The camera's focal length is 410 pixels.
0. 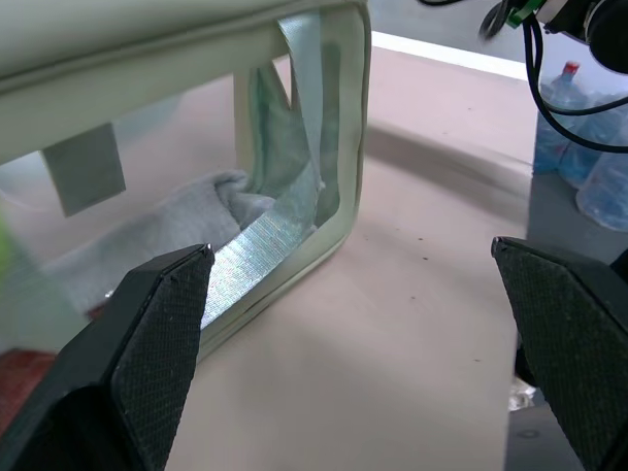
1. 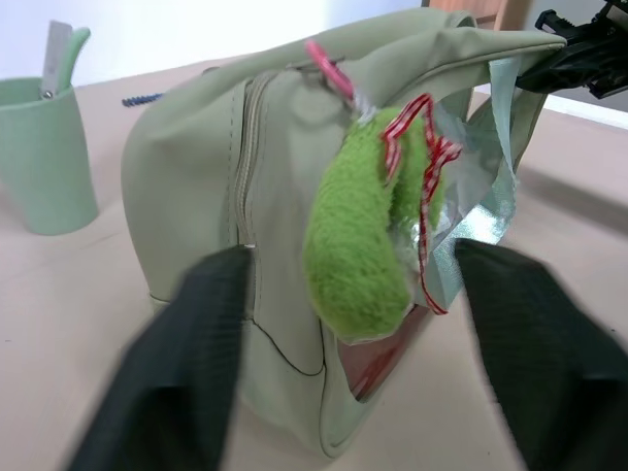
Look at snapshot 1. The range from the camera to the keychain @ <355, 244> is 93 mm.
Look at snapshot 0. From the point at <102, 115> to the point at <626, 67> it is 337 mm.
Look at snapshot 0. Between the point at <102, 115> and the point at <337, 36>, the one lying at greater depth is the point at <337, 36>.
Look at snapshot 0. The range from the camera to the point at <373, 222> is 304 mm.
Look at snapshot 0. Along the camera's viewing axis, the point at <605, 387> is 63 mm out.
